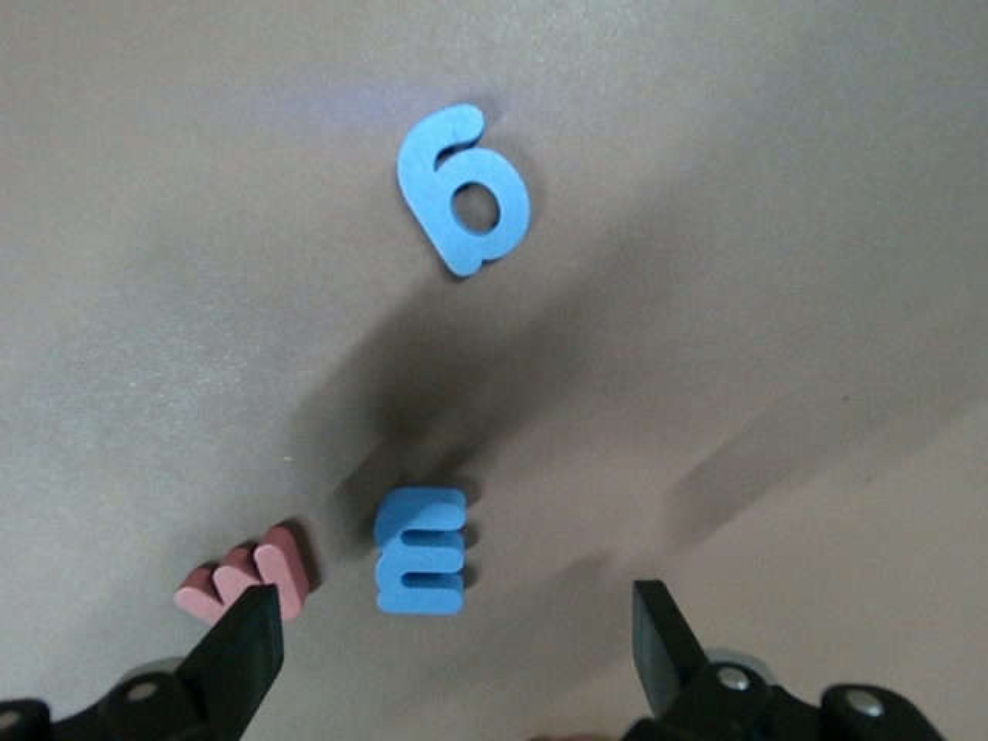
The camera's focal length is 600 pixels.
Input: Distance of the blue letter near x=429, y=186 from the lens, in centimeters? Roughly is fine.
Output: 13 centimeters
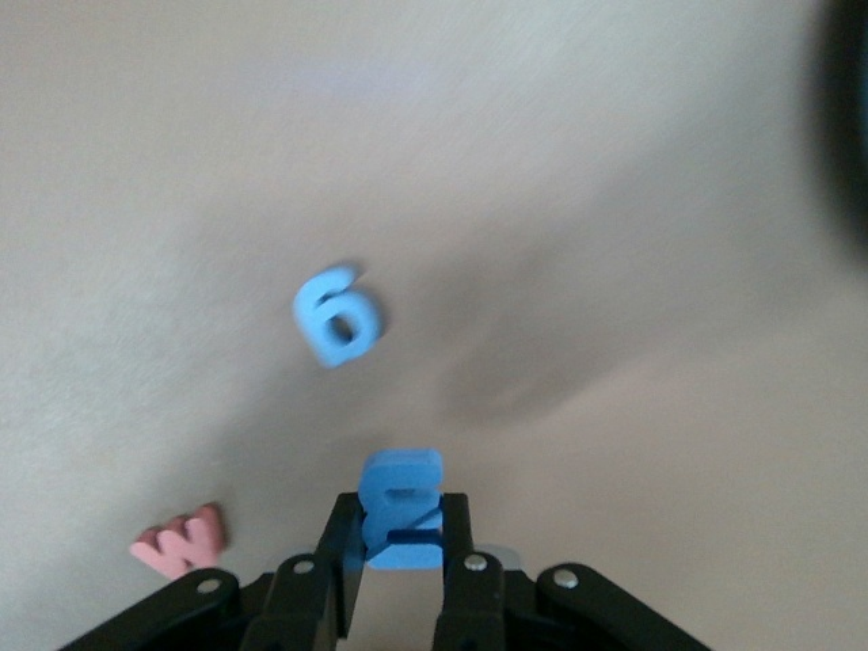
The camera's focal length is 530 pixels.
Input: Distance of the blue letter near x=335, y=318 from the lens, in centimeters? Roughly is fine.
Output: 19 centimeters
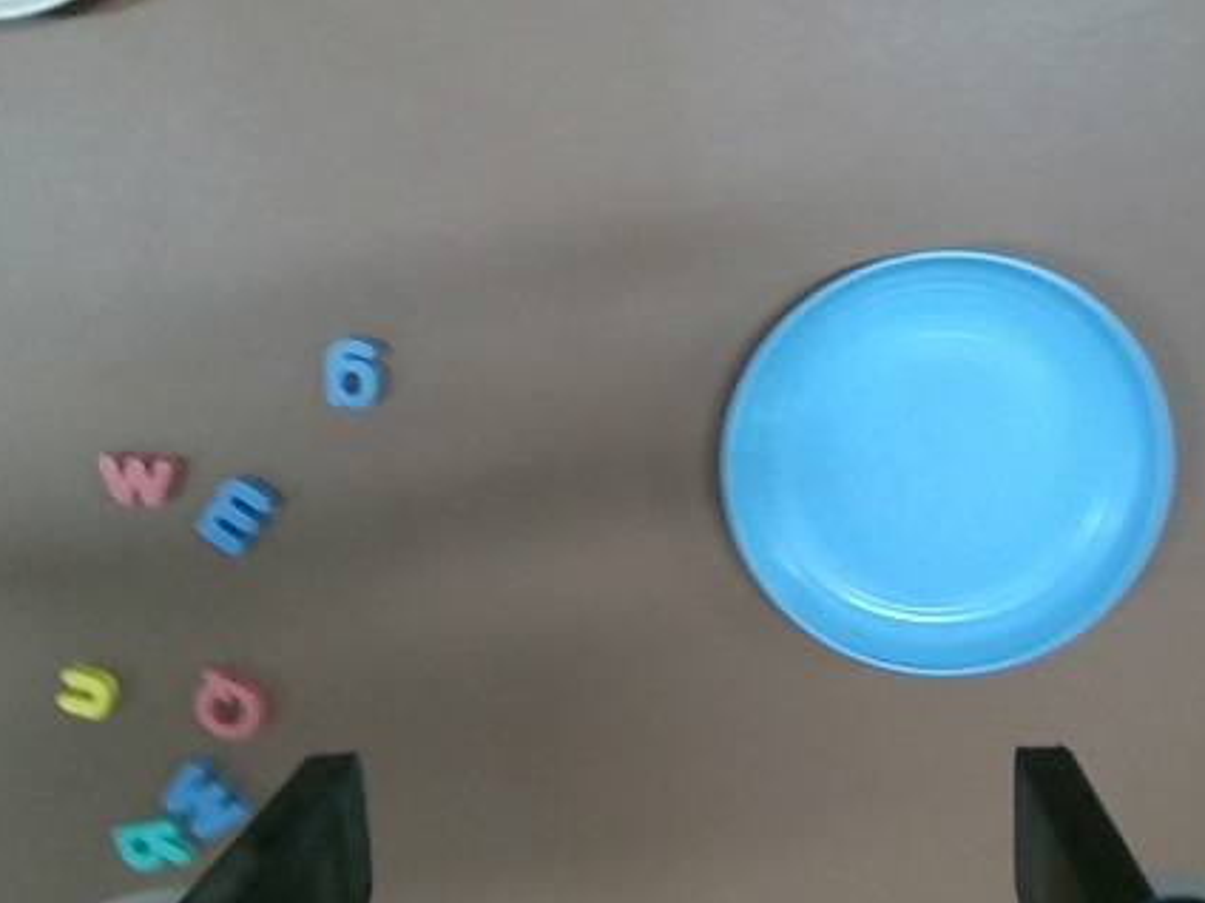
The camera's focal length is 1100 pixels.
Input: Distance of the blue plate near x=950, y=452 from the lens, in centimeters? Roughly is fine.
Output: 51 centimeters
